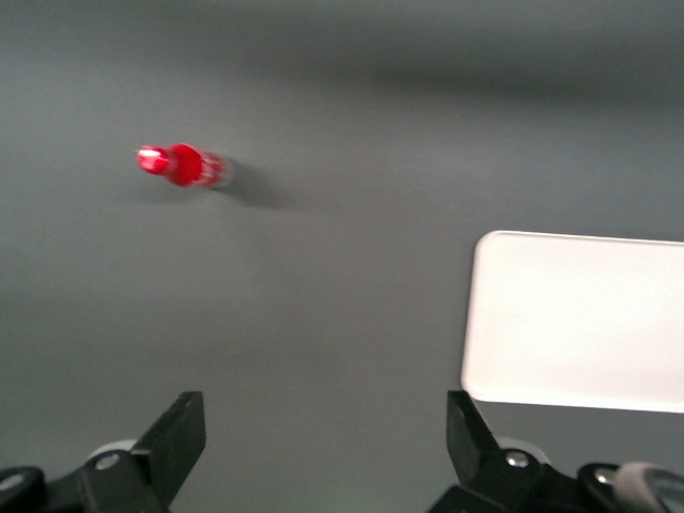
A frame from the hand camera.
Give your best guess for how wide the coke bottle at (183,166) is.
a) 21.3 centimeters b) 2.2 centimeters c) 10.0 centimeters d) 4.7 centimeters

d

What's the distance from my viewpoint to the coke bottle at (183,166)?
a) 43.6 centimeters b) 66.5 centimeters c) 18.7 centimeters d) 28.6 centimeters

a

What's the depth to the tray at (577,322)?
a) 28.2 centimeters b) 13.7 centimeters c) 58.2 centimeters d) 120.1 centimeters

c

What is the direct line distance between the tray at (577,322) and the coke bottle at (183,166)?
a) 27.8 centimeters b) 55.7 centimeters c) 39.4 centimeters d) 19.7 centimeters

b

